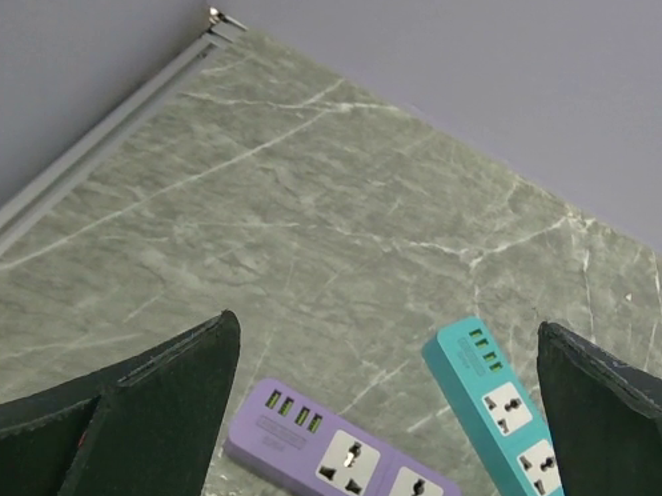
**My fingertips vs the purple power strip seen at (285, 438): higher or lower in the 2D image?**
In the 2D image, the fingertips appear higher than the purple power strip seen at (285, 438).

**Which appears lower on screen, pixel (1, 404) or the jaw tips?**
In the photo, pixel (1, 404) appears lower than the jaw tips.

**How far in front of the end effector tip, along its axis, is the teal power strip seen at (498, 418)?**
Along the gripper's pointing direction, the teal power strip seen at (498, 418) lies ahead of the fingertips by 8.3 cm.

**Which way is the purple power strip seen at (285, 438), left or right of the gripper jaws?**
Compared with the jaws, the purple power strip seen at (285, 438) is off to the left.

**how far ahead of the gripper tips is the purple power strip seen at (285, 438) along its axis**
The approach depth from the fingertips to the purple power strip seen at (285, 438) is about 4.5 cm.

